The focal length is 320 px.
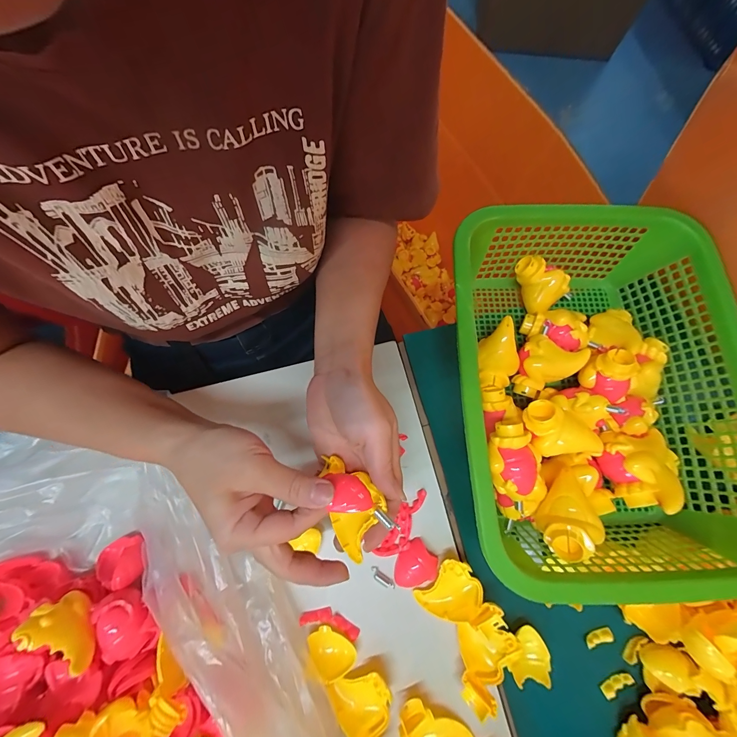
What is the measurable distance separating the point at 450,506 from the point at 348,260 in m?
0.274

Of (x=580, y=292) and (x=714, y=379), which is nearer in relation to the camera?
(x=714, y=379)

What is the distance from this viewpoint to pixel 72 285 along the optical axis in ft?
0.701

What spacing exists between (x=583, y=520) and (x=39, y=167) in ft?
1.428

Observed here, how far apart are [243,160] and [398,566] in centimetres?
36.8

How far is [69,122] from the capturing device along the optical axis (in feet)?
0.533

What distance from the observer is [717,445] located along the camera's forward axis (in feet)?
0.995

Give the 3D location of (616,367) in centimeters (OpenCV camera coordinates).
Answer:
(23.3, -0.1, 29.8)

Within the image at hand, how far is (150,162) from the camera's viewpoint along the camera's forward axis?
198 millimetres

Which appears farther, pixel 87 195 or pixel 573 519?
pixel 573 519

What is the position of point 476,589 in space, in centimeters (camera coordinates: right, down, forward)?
(10.3, 21.1, 30.3)

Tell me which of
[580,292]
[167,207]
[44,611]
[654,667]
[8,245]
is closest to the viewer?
[8,245]

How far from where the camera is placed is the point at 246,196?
0.754 ft

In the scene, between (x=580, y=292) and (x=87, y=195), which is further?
(x=580, y=292)

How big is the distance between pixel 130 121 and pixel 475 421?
30.1 centimetres

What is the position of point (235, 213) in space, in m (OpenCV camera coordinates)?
(-0.099, -0.115, 0.235)

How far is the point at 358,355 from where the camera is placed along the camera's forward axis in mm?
256

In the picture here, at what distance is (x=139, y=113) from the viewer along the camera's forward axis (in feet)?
0.560

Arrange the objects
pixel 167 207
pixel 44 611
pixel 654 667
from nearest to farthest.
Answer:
pixel 167 207 → pixel 44 611 → pixel 654 667

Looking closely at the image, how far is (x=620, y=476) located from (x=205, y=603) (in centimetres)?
38.1

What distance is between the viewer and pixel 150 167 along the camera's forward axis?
0.655ft

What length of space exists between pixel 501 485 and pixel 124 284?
34.2 centimetres

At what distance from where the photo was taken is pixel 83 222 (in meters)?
0.200
